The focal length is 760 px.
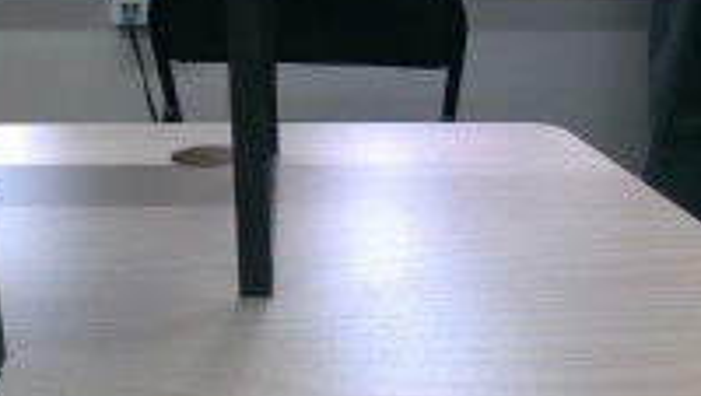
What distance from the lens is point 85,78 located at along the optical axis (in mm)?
1446

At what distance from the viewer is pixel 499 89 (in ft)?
5.043

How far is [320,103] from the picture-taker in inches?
56.57

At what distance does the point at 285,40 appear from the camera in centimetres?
93.2

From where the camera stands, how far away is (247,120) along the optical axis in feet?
1.040

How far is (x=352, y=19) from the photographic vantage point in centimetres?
92.3

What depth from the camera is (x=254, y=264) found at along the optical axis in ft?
1.065
